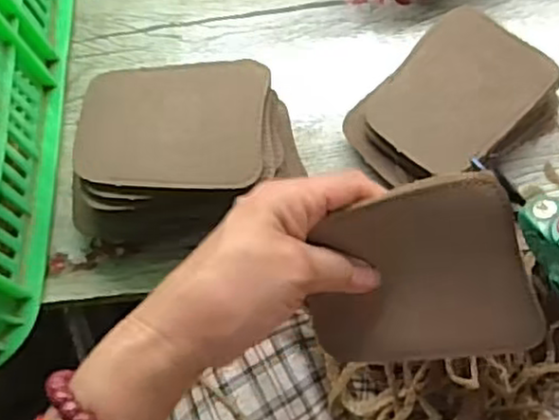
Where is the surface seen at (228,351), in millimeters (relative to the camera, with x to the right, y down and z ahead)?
(-20, 59, 306)

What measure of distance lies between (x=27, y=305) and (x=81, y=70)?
0.18 meters

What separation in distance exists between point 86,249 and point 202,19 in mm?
198

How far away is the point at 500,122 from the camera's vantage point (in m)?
0.42

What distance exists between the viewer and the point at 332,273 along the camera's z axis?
32.7 cm

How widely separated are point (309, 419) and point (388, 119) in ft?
0.65

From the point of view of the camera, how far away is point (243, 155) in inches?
16.76

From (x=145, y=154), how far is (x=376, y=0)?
0.22m

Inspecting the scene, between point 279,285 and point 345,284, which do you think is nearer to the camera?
point 279,285

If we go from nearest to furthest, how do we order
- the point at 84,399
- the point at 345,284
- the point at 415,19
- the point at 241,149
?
1. the point at 84,399
2. the point at 345,284
3. the point at 241,149
4. the point at 415,19

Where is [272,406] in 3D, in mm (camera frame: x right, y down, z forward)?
(-2, 120, 445)

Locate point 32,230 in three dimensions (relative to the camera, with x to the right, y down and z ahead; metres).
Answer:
(-0.159, 0.011, 0.486)

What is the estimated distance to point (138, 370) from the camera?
0.962 feet

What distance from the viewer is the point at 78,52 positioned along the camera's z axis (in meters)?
0.56

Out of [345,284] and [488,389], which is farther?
[488,389]

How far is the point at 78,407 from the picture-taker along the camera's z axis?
293 millimetres

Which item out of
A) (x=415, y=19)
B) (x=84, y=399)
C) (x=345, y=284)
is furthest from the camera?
(x=415, y=19)

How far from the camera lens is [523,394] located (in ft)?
1.48

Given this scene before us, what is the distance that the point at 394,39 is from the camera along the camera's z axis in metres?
0.51

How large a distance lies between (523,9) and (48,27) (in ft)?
1.21

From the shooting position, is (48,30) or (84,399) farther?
(48,30)

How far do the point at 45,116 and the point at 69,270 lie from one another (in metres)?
0.12

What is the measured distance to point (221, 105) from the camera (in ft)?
1.44
